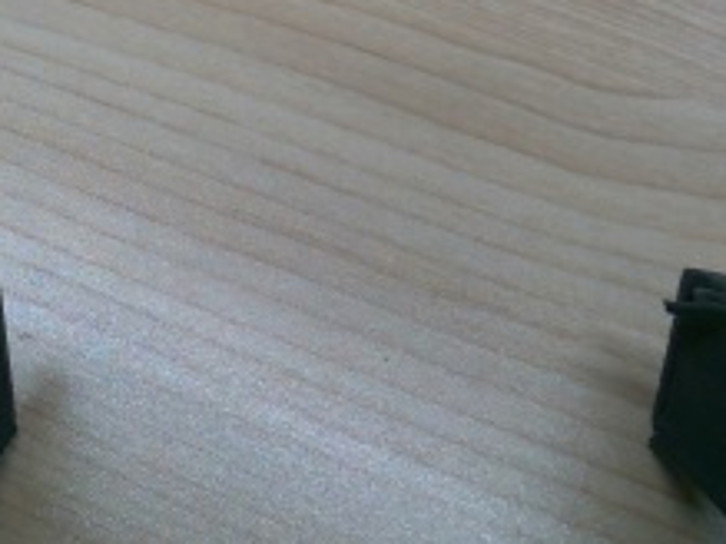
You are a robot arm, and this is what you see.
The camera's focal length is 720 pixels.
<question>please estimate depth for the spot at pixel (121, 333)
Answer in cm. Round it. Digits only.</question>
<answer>10</answer>
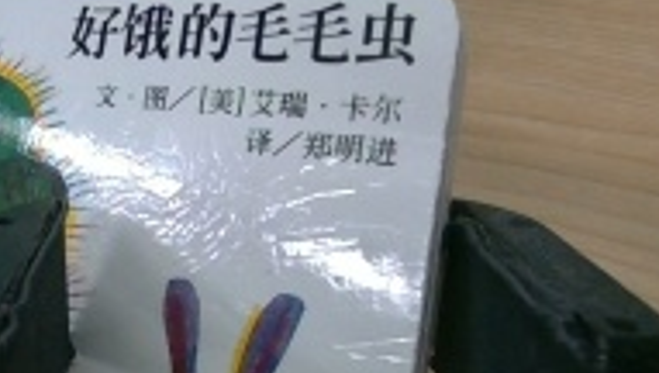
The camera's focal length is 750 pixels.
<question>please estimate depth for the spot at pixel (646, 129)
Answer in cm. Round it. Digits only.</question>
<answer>18</answer>
